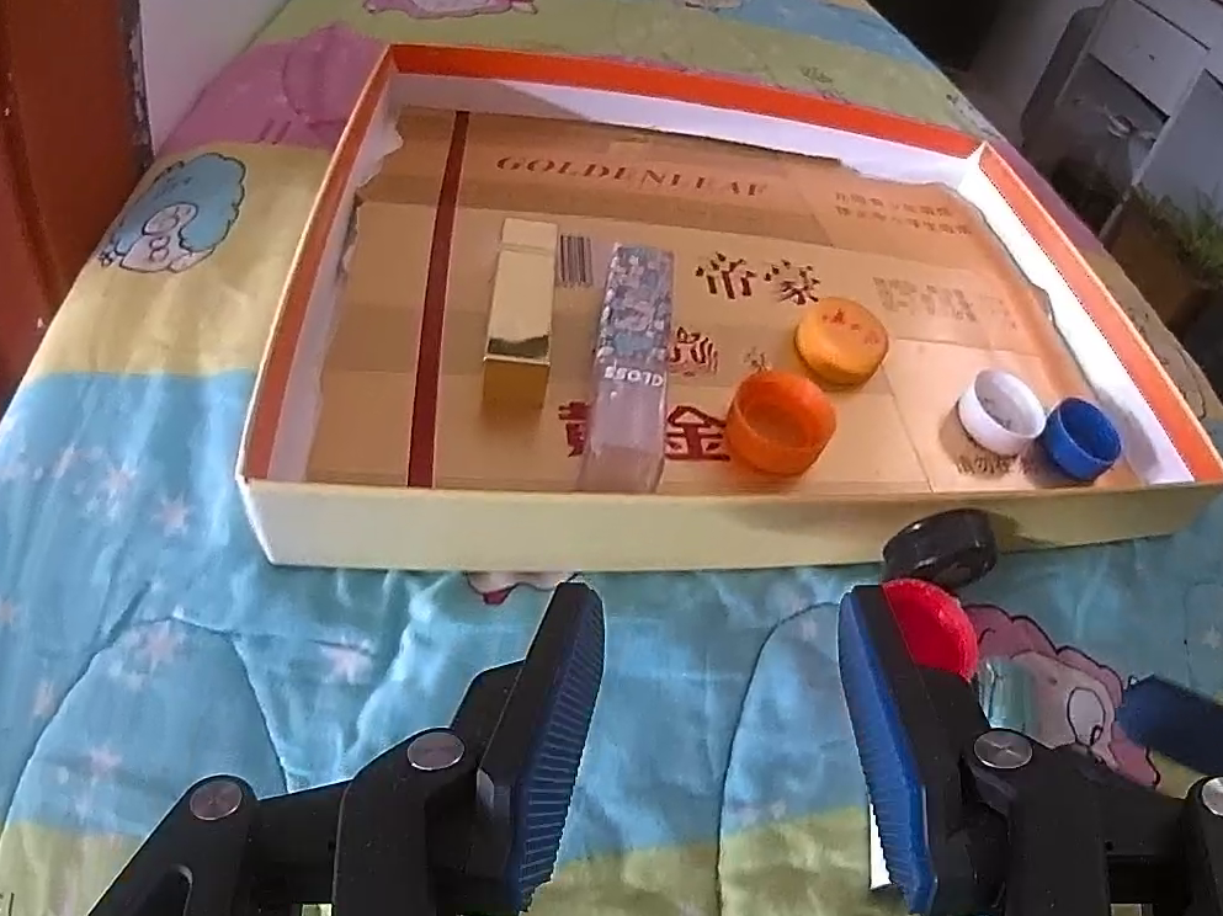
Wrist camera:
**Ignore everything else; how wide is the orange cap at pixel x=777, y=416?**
approximately 3.0cm

